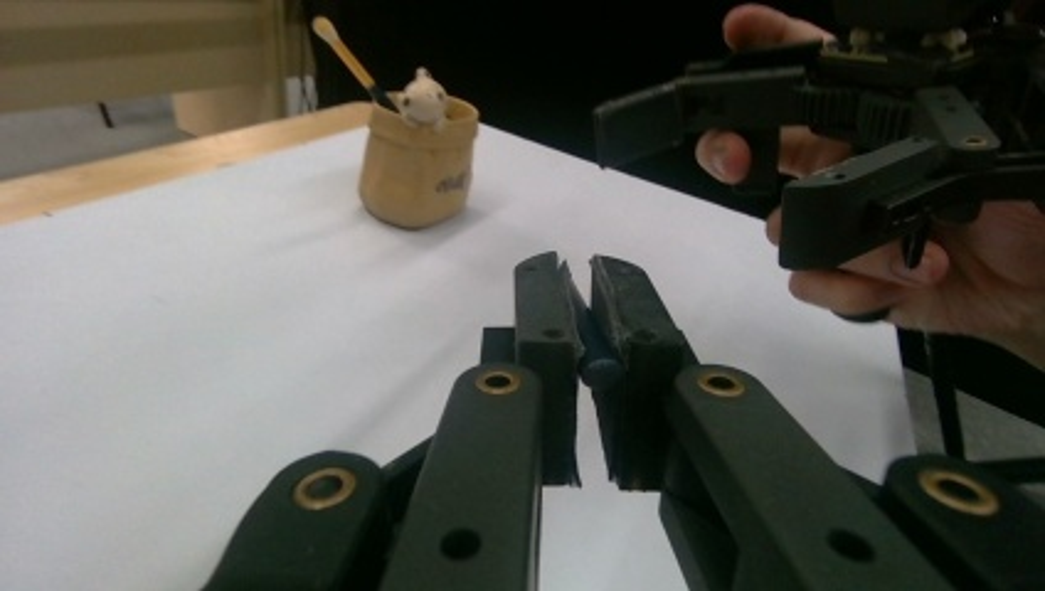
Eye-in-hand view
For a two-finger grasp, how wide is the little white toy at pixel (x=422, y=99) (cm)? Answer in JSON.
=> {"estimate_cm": 3}
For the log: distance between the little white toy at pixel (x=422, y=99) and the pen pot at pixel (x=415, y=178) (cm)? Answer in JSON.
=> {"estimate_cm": 5}
